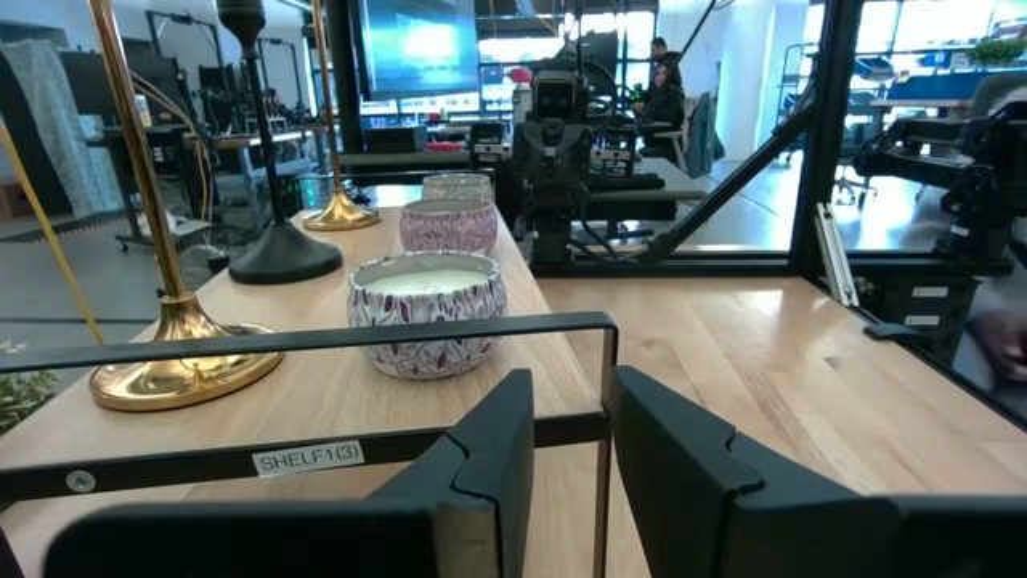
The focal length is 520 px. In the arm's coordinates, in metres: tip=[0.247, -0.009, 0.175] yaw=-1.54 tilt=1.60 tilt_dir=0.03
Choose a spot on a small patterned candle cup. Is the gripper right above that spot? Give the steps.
Small patterned candle cup: pixel (443, 225)
Spot straight below the gripper: below the picture
Offset right in the picture ~ -0.056 m
Offset up in the picture ~ 0.210 m
Picture right, in the arm's axes = (cos(yaw), sin(yaw)) = (cos(-1.54), sin(-1.54)) = (0.031, -1.000)
Picture up, in the arm's axes = (-sin(yaw), cos(yaw)) = (1.000, 0.031)
Move = offset right * picture right + offset up * picture up = -0.056 * (0.031, -1.000) + 0.210 * (1.000, 0.031) = (0.208, 0.063) m
Goal = tip + move = (0.247, -0.009) + (0.208, 0.063) = (0.455, 0.054) m
Distance to move = sqrt(0.208**2 + 0.063**2) = 0.217 m
Lined up (within 0.02 m)? 0.217 >= 0.02, so no
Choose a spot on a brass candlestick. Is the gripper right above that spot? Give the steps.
Brass candlestick: pixel (148, 386)
Spot straight below the gripper: below the picture
Offset right in the picture ~ -0.139 m
Offset up in the picture ~ 0.061 m
Picture right, in the arm's axes = (cos(yaw), sin(yaw)) = (cos(-1.54), sin(-1.54)) = (0.031, -1.000)
Picture up, in the arm's axes = (-sin(yaw), cos(yaw)) = (1.000, 0.031)
Move = offset right * picture right + offset up * picture up = -0.139 * (0.031, -1.000) + 0.061 * (1.000, 0.031) = (0.057, 0.141) m
Goal = tip + move = (0.247, -0.009) + (0.057, 0.141) = (0.304, 0.132) m
Distance to move = sqrt(0.057**2 + 0.141**2) = 0.152 m
Lined up (within 0.02 m)? 0.152 >= 0.02, so no
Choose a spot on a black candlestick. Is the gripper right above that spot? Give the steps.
Black candlestick: pixel (286, 257)
Spot straight below the gripper: below the picture
Offset right in the picture ~ -0.151 m
Offset up in the picture ~ 0.205 m
Picture right, in the arm's axes = (cos(yaw), sin(yaw)) = (cos(-1.54), sin(-1.54)) = (0.031, -1.000)
Picture up, in the arm's axes = (-sin(yaw), cos(yaw)) = (1.000, 0.031)
Move = offset right * picture right + offset up * picture up = -0.151 * (0.031, -1.000) + 0.205 * (1.000, 0.031) = (0.200, 0.157) m
Goal = tip + move = (0.247, -0.009) + (0.200, 0.157) = (0.447, 0.148) m
Distance to move = sqrt(0.200**2 + 0.157**2) = 0.254 m
Lined up (within 0.02 m)? 0.254 >= 0.02, so no
